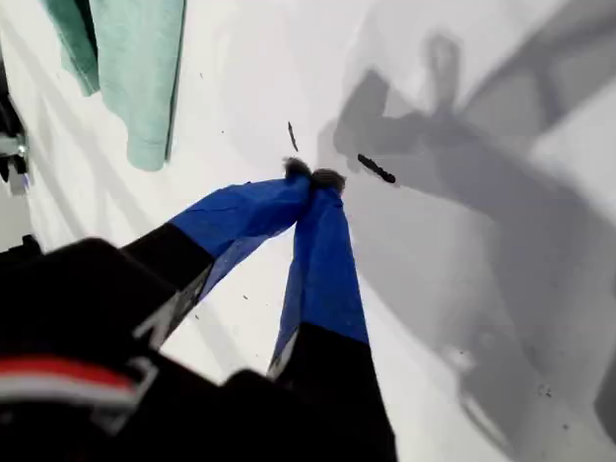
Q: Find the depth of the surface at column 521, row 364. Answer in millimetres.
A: Roughly 150 millimetres.
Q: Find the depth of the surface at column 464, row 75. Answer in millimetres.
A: Roughly 131 millimetres.
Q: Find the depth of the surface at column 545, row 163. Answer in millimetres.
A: Roughly 123 millimetres.
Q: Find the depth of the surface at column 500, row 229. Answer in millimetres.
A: Roughly 139 millimetres.
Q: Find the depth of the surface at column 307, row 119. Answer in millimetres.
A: Roughly 185 millimetres.
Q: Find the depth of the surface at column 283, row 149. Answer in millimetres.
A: Roughly 202 millimetres.
